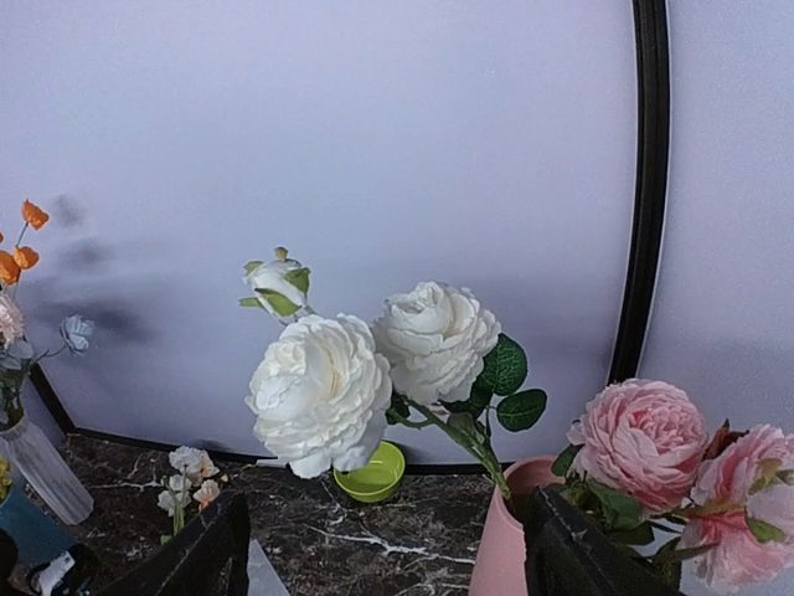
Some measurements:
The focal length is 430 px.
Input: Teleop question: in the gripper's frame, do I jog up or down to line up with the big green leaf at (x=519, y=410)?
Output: down
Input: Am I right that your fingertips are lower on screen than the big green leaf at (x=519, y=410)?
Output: yes
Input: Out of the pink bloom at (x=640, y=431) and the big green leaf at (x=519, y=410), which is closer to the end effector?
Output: pink bloom
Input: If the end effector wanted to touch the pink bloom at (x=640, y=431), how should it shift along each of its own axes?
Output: right 4.5 inches, down 1.4 inches, forward 2.3 inches
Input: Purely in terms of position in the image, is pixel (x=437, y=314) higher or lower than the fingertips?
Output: higher
